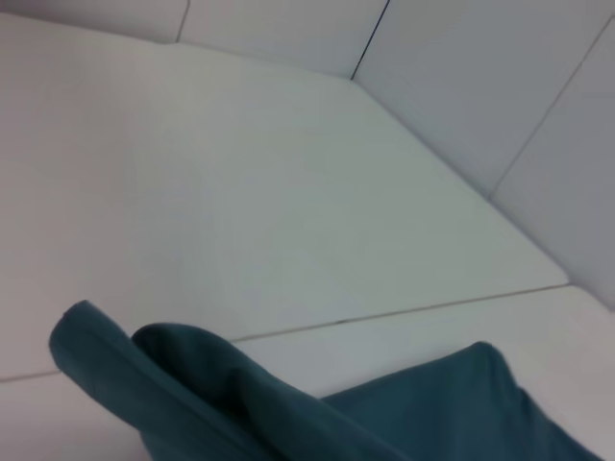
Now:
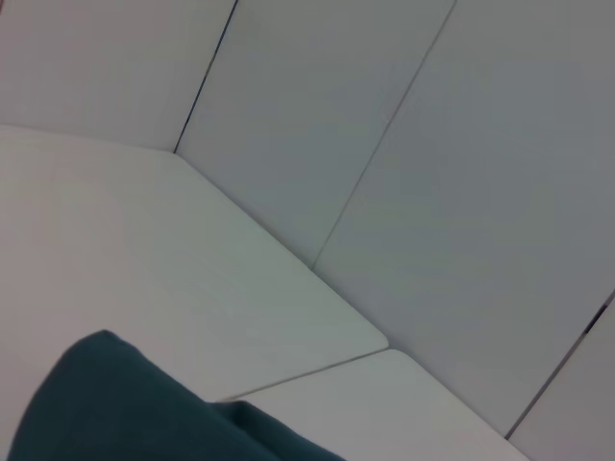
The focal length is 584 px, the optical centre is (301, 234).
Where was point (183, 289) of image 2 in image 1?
[367, 206]
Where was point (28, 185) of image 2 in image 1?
[231, 104]
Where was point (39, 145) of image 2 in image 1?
[237, 68]
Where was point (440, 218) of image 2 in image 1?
out of view
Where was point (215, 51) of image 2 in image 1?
out of view
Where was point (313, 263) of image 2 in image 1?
[490, 194]
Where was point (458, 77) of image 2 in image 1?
out of view
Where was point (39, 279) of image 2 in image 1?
[249, 185]
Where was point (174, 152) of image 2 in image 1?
[351, 79]
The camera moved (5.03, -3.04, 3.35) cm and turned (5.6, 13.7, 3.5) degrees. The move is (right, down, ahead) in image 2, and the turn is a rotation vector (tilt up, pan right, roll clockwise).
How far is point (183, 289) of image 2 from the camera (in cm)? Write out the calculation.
In image 1: (367, 206)
Lens distortion: small
Without the rotation = (367, 206) rotated by (-5.6, -13.7, -3.5) degrees = (227, 264)
Shift in x = 227 - 183 = 44 px
Pixels from centre = 227 - 301 = -74 px
Depth = (focal length * move right - pixels from centre * move ahead) / shift = (584 * 5.03 - (-74) * 3.35) / 44 = (2937.52 - (-247.9)) / 44 = 3185.42 / 44 = 72.4 cm
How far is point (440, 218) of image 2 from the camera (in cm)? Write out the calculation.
In image 1: out of view, so can't triangulate
Estimated depth ≈ 84.0 cm
